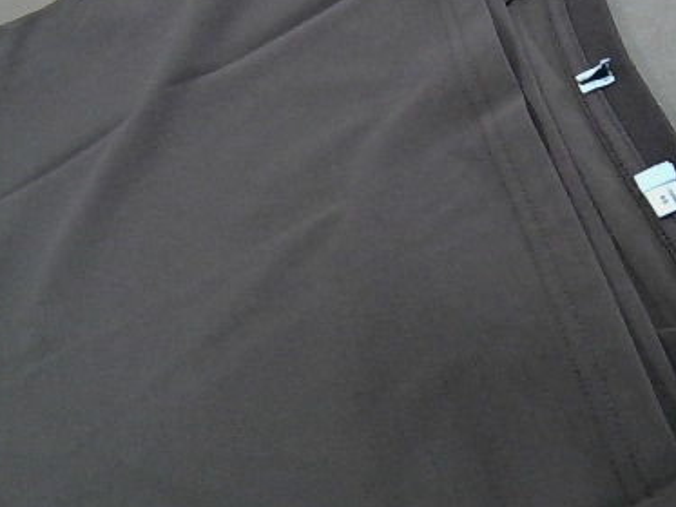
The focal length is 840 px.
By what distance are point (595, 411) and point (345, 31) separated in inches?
8.19

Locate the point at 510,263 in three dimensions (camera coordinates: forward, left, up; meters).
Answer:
(0.297, -0.062, -0.004)

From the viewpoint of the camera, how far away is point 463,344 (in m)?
0.295

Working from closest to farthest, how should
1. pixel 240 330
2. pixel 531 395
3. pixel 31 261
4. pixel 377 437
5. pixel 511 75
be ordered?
pixel 531 395, pixel 377 437, pixel 511 75, pixel 240 330, pixel 31 261

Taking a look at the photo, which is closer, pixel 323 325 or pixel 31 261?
pixel 323 325

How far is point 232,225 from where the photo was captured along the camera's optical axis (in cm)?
37.3

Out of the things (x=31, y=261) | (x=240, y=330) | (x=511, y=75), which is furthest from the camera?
(x=31, y=261)

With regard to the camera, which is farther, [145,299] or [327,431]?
[145,299]

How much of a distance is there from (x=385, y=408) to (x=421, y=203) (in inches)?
3.14

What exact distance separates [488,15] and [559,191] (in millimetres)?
90

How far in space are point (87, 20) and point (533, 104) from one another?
28.7 centimetres

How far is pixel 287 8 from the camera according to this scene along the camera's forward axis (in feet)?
1.335

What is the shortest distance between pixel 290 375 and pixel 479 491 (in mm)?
90

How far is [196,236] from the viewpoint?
0.381 m

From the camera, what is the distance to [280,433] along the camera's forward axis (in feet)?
1.055

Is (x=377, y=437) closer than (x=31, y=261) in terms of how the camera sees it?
Yes

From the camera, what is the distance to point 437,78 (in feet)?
1.126

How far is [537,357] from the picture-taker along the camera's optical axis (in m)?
0.279

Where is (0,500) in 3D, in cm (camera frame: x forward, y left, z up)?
(38.3, 14.5, -10.7)

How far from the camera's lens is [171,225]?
0.392 meters

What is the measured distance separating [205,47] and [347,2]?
0.081 meters

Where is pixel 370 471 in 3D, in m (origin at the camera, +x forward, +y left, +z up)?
(0.297, -0.012, -0.076)

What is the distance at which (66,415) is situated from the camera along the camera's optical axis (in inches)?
15.06
